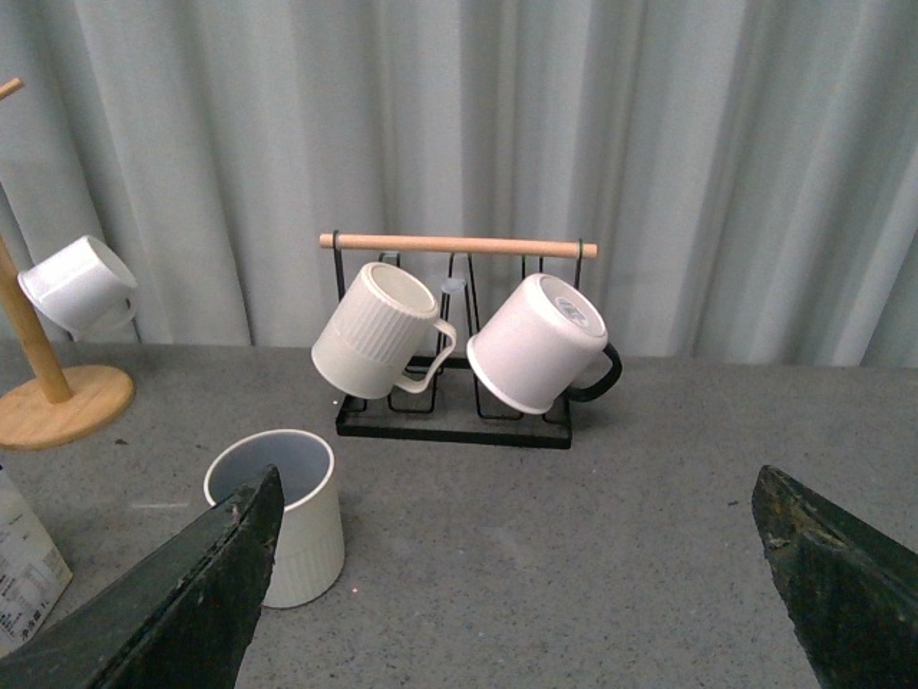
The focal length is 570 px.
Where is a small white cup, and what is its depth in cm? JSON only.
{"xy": [387, 312], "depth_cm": 46.0}
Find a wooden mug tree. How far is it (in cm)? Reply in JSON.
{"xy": [59, 408], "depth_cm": 57.2}
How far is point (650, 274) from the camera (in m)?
0.659
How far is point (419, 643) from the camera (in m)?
0.370
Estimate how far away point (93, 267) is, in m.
0.515
